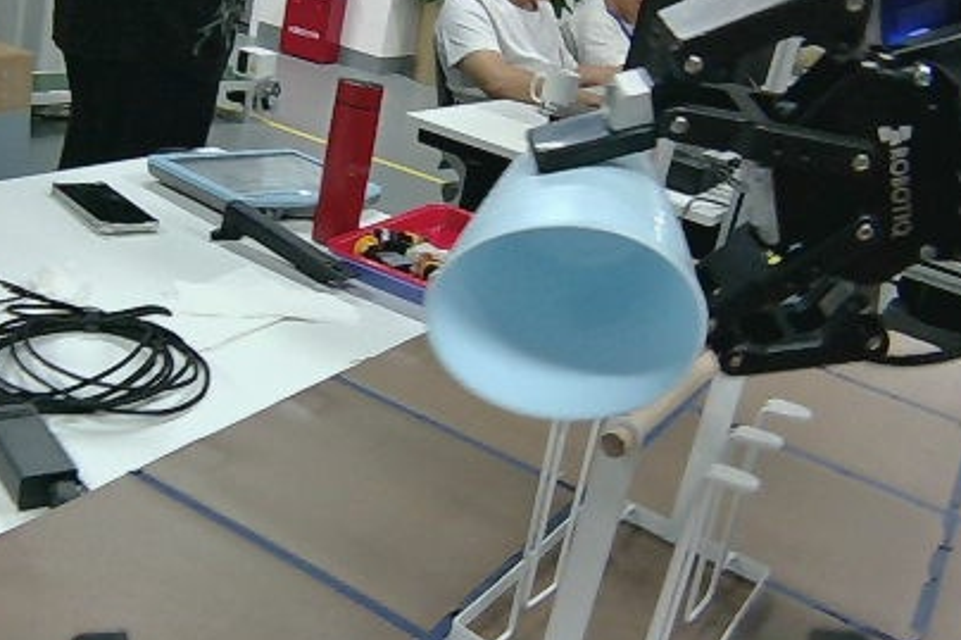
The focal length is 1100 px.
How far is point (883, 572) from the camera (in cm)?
82.8
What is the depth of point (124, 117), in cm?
198.3
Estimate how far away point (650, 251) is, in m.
0.35
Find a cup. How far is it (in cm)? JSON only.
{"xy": [564, 305], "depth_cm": 38.7}
